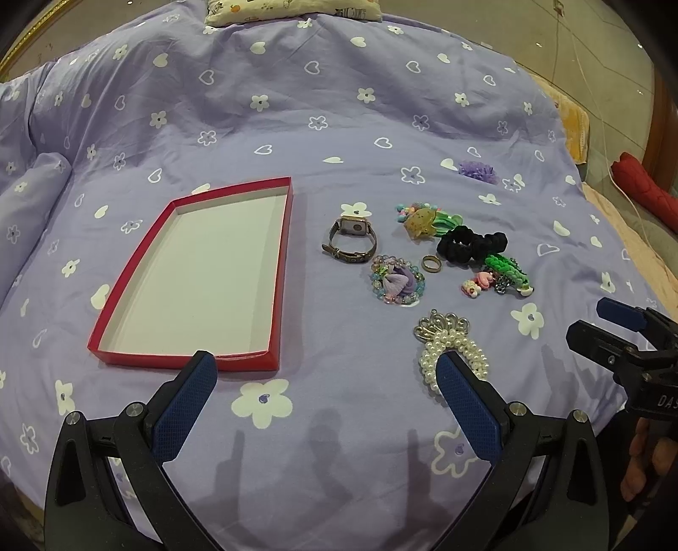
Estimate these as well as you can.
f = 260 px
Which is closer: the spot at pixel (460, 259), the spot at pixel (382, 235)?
spot at pixel (460, 259)

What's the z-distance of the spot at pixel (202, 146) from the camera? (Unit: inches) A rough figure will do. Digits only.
18

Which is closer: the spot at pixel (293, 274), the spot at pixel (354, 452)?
spot at pixel (354, 452)

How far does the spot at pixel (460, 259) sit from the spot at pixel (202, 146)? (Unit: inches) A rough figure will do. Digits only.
21

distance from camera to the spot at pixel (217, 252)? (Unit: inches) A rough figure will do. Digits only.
12

